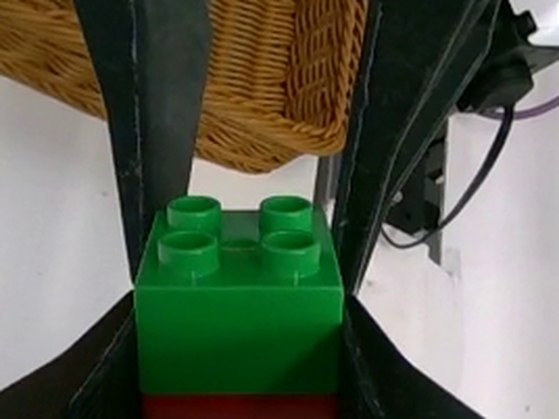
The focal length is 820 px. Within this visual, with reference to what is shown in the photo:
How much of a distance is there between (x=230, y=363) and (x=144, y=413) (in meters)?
0.017

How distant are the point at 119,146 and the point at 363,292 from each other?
38.5 cm

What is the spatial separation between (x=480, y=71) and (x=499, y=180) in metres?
0.193

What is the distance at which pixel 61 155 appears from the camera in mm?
437

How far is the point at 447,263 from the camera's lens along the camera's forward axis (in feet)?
1.966

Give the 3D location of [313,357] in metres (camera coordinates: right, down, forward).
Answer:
(0.005, 0.023, 0.125)

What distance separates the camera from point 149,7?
14.3 cm

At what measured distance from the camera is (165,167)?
167mm

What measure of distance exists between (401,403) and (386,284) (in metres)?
0.453

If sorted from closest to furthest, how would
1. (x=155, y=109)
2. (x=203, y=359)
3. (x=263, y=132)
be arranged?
(x=203, y=359) → (x=155, y=109) → (x=263, y=132)

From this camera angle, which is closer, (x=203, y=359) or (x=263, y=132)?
(x=203, y=359)

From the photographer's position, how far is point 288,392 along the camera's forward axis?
0.127m

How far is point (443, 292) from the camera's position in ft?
1.903

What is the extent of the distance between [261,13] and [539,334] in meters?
0.324

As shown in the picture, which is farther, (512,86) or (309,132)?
(512,86)

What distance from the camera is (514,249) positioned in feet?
2.144

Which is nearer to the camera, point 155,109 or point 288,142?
point 155,109

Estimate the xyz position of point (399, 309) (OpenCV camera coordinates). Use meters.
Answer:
(0.080, 0.066, 0.542)

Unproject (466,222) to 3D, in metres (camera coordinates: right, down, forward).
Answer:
(0.144, 0.010, 0.629)

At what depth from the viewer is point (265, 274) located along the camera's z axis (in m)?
0.125

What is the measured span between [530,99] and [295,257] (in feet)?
2.176

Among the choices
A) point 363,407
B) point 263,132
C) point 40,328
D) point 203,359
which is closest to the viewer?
point 363,407

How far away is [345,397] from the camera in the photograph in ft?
0.378
